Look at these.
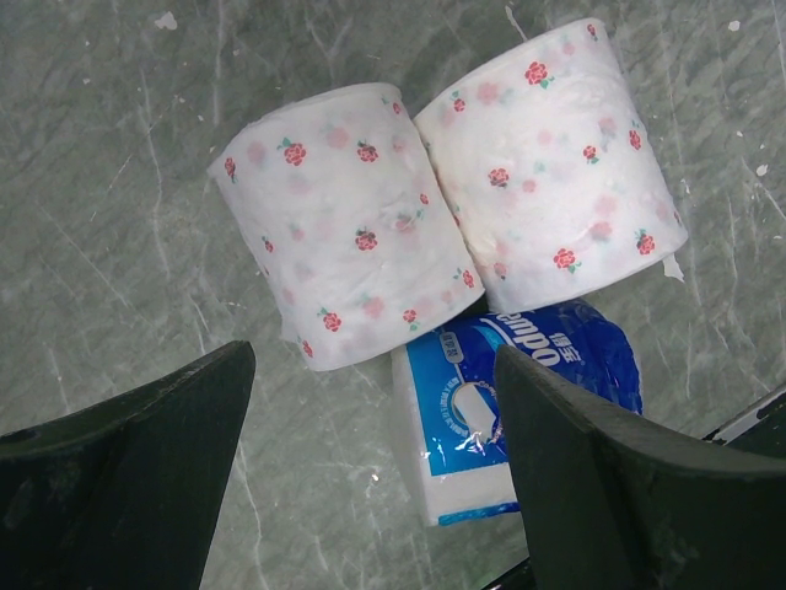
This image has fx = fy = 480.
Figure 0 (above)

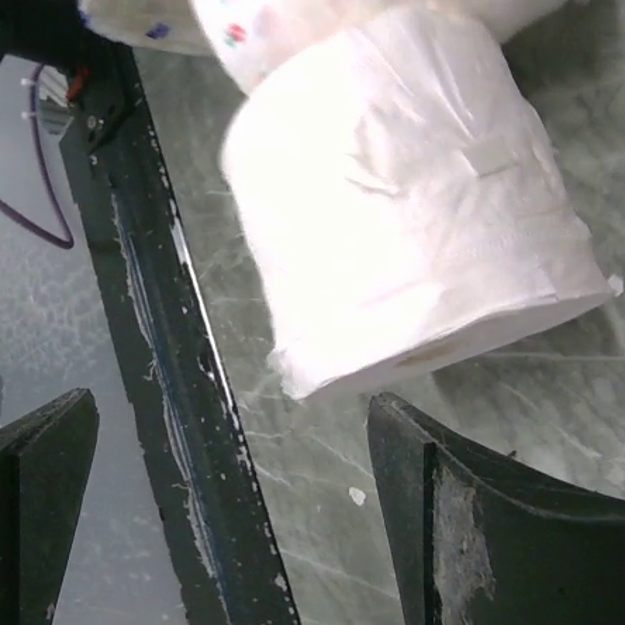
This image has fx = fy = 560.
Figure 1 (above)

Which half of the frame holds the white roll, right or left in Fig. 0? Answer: right
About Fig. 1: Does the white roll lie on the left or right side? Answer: right
